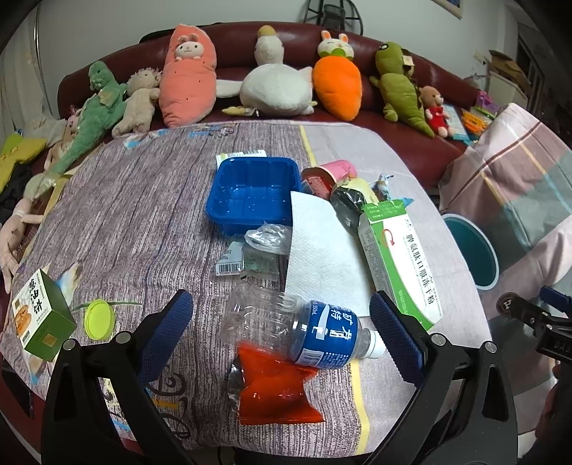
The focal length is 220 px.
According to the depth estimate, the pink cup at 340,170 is 332 mm from the camera.
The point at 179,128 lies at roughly 542 mm from the camera.
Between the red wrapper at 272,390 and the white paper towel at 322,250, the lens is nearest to the red wrapper.
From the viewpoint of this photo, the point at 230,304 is 235 mm away.
